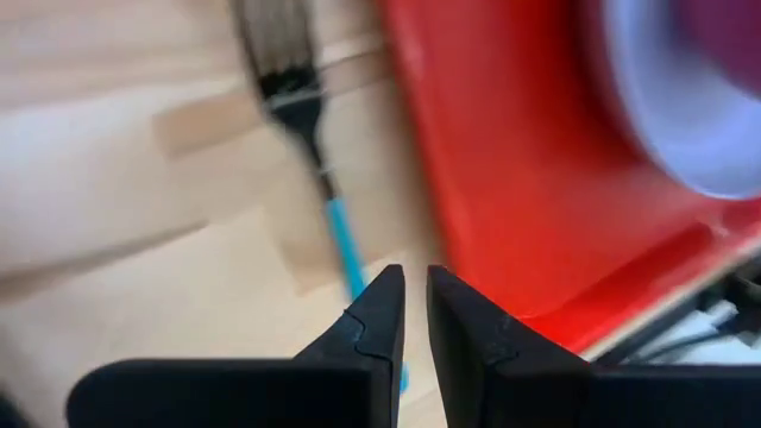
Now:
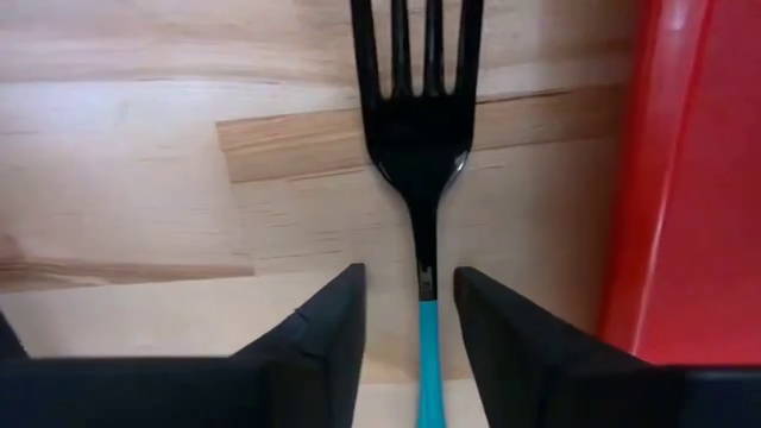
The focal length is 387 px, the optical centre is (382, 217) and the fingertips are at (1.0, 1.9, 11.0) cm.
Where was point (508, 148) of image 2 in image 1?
[342, 94]
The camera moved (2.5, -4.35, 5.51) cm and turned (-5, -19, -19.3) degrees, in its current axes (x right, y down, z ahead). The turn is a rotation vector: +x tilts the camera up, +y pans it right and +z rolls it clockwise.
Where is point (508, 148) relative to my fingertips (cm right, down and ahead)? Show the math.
Same point in image 1: (342, 94)
Lens distortion: small
Without the rotation = (342, 94) rotated by (5, 19, 19.3) degrees = (523, 66)
Parallax in y = 66 − 148 = -82 px
Pixels from centre = 66 − 217 = -151 px
Depth = (focal length × move down − pixels from centre × move ahead) ÷ parallax = (387 × (-4.35) − (-151) × 5.51) ÷ (-82) = (-1683.45 − (-832.01)) ÷ (-82) = -851.44 ÷ (-82) = 10.4 cm
Right of the camera = (x − centre x) × depth ÷ focal length = (508 − 382) × 10.4 ÷ 387 = 3.4 cm
Down from the camera = (y − centre y) × depth ÷ focal length = (148 − 217) × 10.4 ÷ 387 = -1.9 cm
Offset = (right, down, depth) − fingertips = (3.4, -1.9, 10.4) − (1.0, 1.9, 11.0) = (2.4, -3.8, -0.6) cm
If I closed now, would that point be between the fingertips? no
